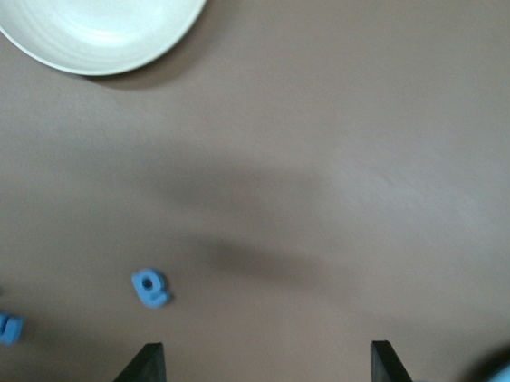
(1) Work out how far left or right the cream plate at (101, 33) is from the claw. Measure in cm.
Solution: Should be 14.5 cm left.
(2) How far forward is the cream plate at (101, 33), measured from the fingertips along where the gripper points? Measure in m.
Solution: Estimated 0.147 m.
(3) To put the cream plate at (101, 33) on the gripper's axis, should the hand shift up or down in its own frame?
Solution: It's up.
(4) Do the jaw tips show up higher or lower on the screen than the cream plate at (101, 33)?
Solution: In the frame, the jaw tips appear lower than the cream plate at (101, 33).
